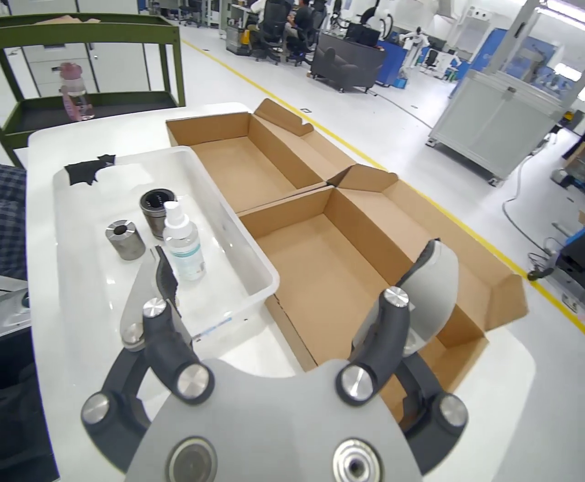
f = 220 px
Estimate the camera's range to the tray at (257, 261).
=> Depth: 263 mm.
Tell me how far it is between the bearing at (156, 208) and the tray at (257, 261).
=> About 175 mm, straight-line.
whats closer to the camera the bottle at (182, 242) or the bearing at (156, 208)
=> the bottle
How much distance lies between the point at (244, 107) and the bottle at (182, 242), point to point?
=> Close to 643 mm.
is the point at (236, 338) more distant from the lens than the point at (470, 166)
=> no
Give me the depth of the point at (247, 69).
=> 3251 mm.
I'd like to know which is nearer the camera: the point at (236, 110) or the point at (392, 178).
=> The point at (392, 178), I think.
